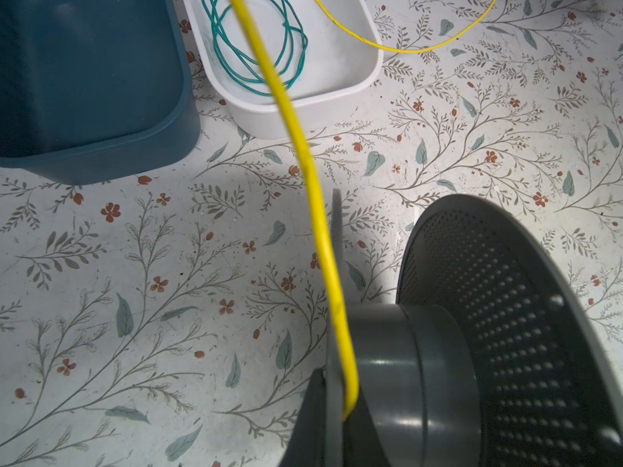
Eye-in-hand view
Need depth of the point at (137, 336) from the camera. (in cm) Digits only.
23.8

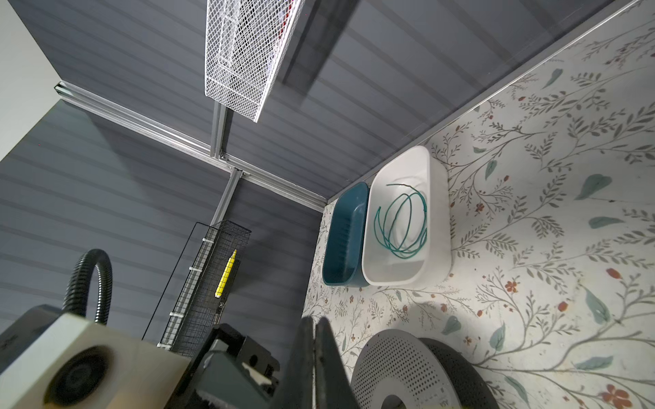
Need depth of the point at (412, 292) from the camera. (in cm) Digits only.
40.7

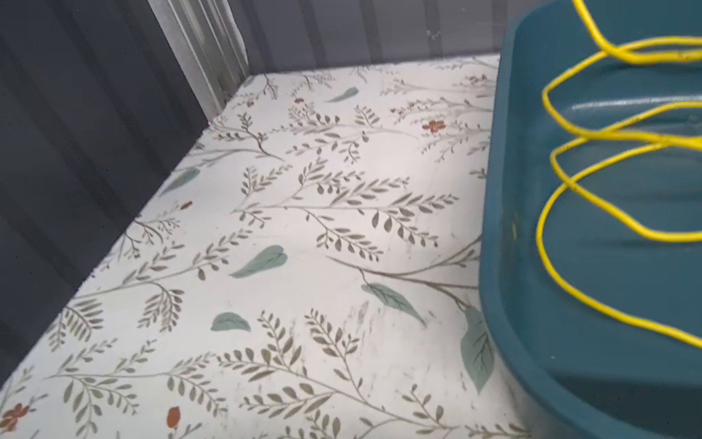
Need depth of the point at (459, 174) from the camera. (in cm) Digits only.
27.1

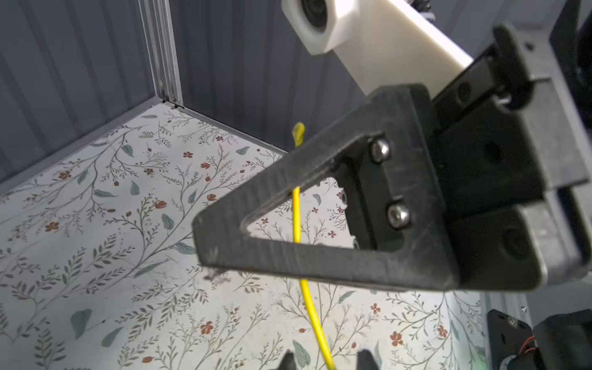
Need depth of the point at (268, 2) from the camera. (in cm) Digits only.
50.2

